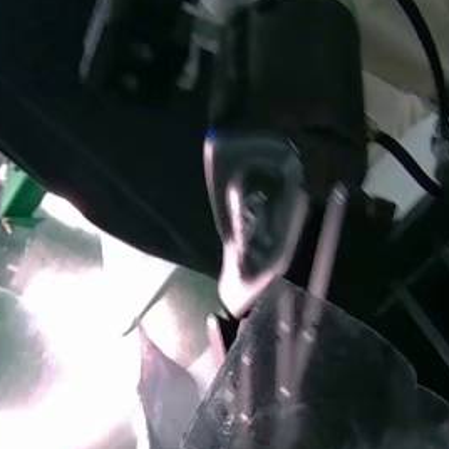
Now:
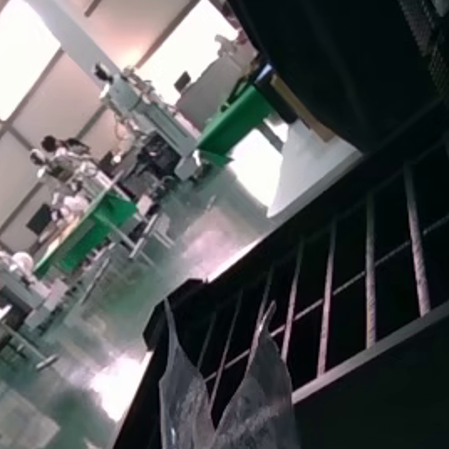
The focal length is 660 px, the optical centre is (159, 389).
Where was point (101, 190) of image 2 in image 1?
out of view
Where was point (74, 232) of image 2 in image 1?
out of view
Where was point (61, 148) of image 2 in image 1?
out of view
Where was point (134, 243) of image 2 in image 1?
out of view
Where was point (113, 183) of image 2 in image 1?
out of view
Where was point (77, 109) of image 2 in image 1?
out of view
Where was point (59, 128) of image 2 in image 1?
out of view
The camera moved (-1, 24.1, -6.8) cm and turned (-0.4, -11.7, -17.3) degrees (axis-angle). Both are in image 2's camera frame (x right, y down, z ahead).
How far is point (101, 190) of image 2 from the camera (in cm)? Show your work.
In image 1: out of view, so can't triangulate
Estimated depth ≈ 711.2 cm
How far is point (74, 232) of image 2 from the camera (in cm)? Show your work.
In image 1: out of view, so can't triangulate
Estimated depth ≈ 692.1 cm
